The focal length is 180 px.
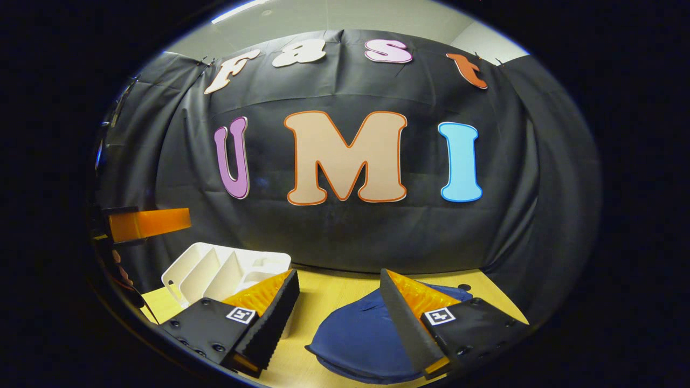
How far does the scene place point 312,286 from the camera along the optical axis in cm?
52.1

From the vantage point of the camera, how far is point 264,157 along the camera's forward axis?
0.509 meters

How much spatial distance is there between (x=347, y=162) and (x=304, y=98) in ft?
0.913

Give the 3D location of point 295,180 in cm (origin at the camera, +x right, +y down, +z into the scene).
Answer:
(-15.9, -6.2, 52.1)

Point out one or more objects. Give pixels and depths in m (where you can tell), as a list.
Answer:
- black cloth wall [345,236]: 0.567 m
- blue schoolbag [356,339]
- yellow table [334,291]: 0.500 m
- white bookshelf [216,269]

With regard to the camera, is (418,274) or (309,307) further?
(418,274)

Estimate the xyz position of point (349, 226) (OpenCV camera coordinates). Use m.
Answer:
(0.010, 0.102, 0.554)

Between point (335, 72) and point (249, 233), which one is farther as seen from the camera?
point (249, 233)

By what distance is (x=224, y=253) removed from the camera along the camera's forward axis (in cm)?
39.0

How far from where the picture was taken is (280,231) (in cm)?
59.3

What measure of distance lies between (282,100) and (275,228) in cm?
51.2

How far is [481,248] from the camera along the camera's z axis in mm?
531

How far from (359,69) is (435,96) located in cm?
27.3

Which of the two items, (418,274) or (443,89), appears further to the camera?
(418,274)

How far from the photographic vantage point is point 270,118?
471 mm

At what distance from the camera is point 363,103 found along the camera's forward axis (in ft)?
1.448

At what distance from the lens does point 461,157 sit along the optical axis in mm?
468

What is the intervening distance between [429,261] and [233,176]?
80.8 centimetres
